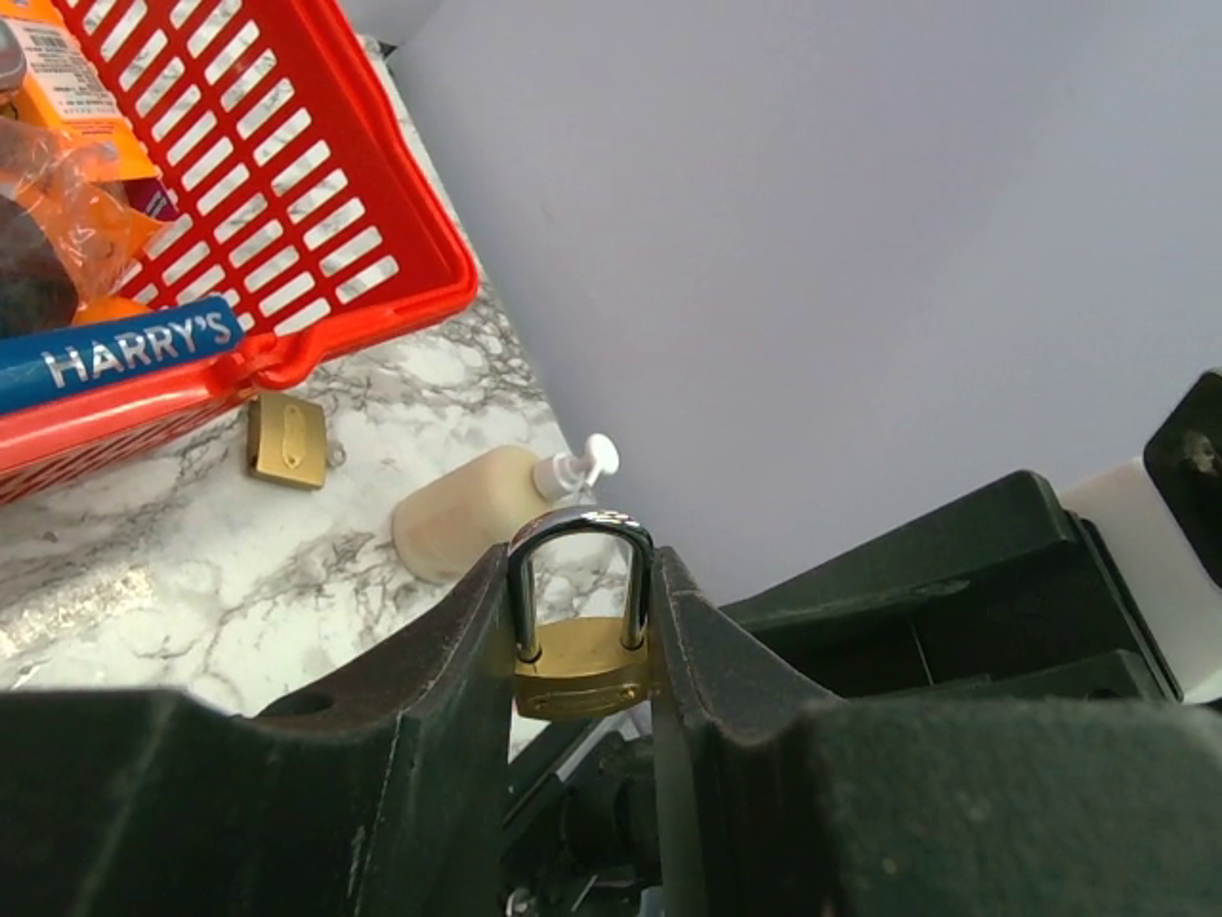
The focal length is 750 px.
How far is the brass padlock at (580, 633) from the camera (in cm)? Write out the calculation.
True size ≈ 4.4 cm
Edge pixels: (580, 507), (580, 717)
Size in pixels = 717 − 507 = 210 px
Depth = focal length × true size / size in pixels = 750 × 4.4 / 210 = 15.7 cm
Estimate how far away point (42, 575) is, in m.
0.39
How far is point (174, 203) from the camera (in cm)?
40.2
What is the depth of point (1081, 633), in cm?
18.5
